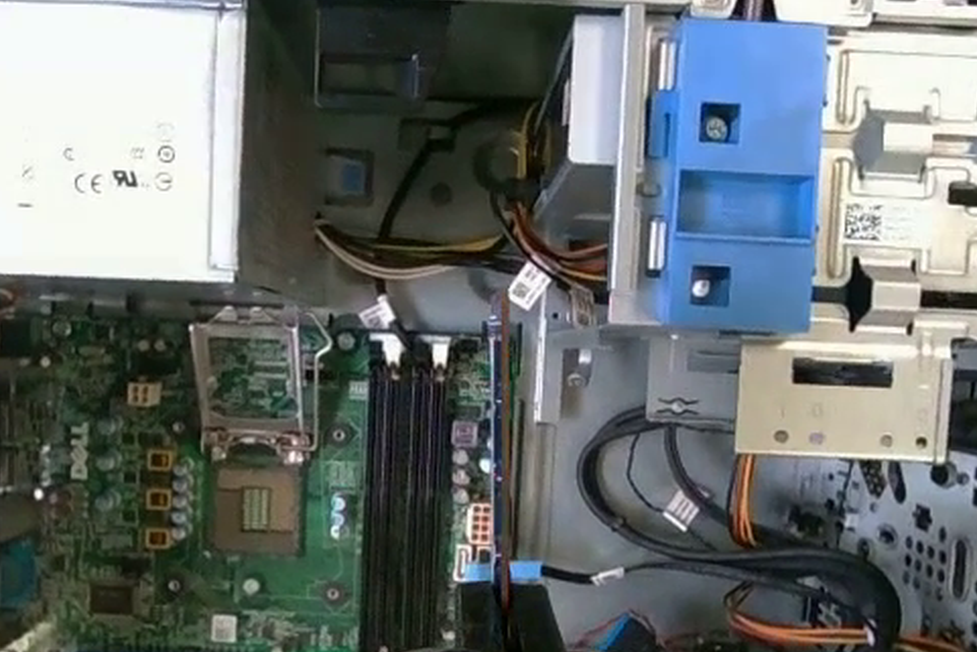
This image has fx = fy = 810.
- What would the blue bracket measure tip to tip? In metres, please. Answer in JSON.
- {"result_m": 0.082}
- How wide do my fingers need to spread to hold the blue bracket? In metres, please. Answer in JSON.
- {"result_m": 0.042}
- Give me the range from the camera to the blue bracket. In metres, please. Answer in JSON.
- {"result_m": 0.215}
